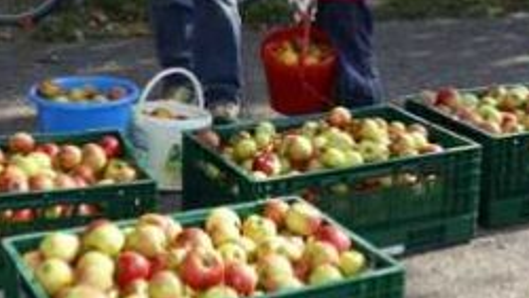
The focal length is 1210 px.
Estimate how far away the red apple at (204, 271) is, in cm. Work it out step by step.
Edge pixels: (179, 270), (225, 270)
True span ≈ 12.3 cm
Span in pixels = 225 − 179 = 46 px
Depth = focal length × true span ÷ span in pixels = 1210 × 12.3 ÷ 46 = 323.5 cm
